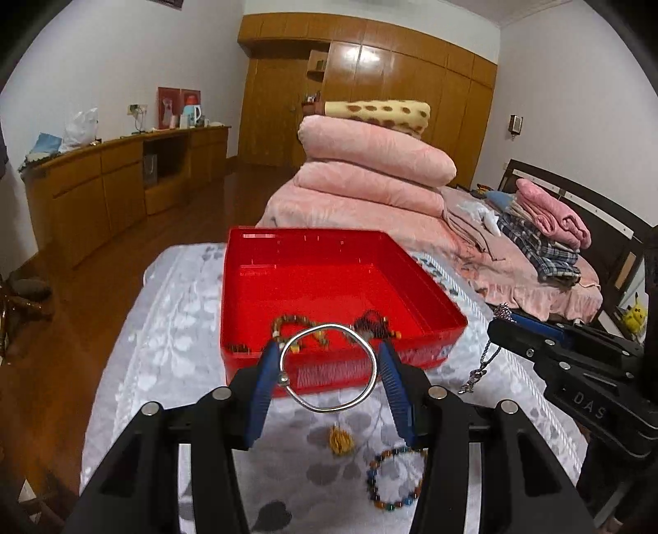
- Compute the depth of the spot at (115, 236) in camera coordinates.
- 118 centimeters
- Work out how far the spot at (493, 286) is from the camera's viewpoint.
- 87 centimeters
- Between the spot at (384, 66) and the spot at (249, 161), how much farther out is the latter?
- 127 centimeters
